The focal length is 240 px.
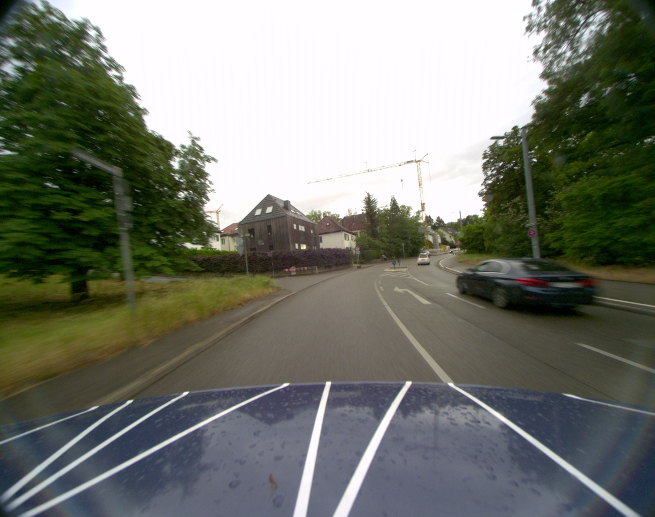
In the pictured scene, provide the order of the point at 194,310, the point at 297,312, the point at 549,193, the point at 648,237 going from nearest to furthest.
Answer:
the point at 194,310 < the point at 297,312 < the point at 648,237 < the point at 549,193

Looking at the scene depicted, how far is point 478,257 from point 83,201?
32.6 m

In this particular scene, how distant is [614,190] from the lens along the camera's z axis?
1208 cm

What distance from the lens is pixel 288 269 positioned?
24951 millimetres

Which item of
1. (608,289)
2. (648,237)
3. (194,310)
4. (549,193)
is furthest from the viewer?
(549,193)

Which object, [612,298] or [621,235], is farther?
[621,235]

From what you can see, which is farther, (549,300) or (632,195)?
(632,195)

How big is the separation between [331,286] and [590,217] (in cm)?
1533

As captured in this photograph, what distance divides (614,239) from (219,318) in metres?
18.9

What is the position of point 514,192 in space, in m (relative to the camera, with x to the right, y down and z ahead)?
(20.71, -7.24, 26.26)

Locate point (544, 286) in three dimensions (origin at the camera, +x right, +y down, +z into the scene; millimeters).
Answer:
(4859, 629, 5276)

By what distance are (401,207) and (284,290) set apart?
6329 cm

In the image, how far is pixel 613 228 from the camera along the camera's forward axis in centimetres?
1240

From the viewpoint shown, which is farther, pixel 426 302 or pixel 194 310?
pixel 426 302

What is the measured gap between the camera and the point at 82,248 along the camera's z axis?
378 inches

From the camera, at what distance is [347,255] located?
35.2 meters

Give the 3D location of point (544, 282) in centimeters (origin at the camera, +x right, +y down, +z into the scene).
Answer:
(483, 54, 525)

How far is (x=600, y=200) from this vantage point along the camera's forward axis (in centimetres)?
1291

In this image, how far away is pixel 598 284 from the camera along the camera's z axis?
187 inches

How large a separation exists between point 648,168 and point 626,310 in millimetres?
13482

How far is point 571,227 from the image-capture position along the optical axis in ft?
45.5

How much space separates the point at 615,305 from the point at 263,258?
84.9 feet

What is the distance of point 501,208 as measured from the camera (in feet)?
88.7
